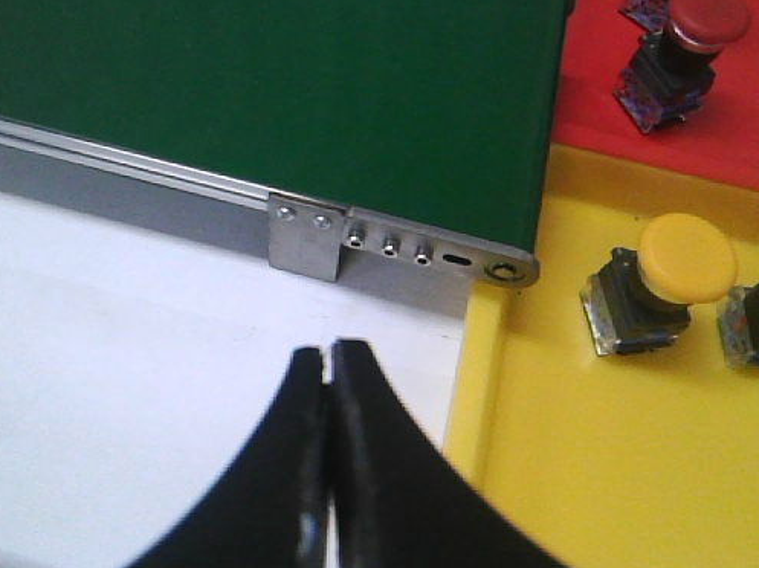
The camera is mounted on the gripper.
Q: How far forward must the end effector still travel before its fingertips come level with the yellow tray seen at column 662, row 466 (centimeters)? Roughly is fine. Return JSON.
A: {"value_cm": 16}
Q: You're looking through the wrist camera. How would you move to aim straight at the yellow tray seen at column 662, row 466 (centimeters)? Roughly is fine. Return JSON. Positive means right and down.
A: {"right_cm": 14, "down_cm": 15}
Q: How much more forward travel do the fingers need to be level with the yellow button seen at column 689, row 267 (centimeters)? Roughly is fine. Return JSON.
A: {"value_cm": 16}
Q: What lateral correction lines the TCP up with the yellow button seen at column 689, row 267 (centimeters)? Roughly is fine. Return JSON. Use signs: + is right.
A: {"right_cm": 13}
